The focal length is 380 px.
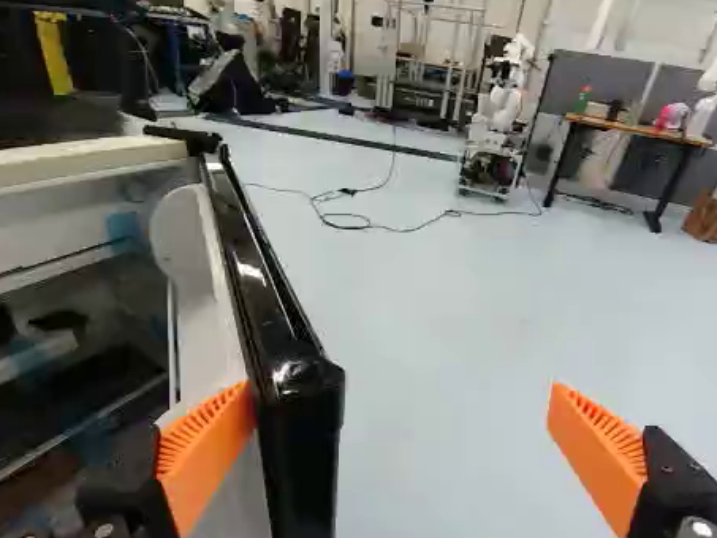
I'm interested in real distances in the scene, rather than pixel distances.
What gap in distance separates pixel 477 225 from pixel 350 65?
25.602 ft

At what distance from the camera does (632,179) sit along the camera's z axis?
3.320 metres

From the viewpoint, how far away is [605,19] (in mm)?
3346

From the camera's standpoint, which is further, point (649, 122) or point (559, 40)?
point (559, 40)

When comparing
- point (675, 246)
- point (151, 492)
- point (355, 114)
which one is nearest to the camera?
point (151, 492)

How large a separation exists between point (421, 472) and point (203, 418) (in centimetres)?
97.8

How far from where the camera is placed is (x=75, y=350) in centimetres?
75.1

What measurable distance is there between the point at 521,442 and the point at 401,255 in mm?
1297

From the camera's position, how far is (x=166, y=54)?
242.85 inches

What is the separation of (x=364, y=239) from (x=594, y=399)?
1.497 meters

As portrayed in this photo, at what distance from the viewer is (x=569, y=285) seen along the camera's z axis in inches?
79.21

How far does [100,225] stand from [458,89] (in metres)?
6.196

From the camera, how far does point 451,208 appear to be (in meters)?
2.995

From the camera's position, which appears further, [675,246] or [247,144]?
[247,144]

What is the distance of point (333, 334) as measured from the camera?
1.459 m

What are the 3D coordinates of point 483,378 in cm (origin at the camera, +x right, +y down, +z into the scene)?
(46.0, 40.6, 131.0)

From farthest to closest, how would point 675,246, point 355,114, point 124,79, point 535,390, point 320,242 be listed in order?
point 355,114, point 124,79, point 675,246, point 320,242, point 535,390

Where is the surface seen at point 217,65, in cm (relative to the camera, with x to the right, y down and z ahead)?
(-165.6, -241.5, 500.2)

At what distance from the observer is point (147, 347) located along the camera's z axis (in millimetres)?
787

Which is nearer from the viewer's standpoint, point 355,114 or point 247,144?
point 247,144

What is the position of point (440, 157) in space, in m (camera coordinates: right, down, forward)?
(0.998, -1.317, 4.562)

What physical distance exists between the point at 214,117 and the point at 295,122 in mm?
995

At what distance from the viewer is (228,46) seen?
530.1cm
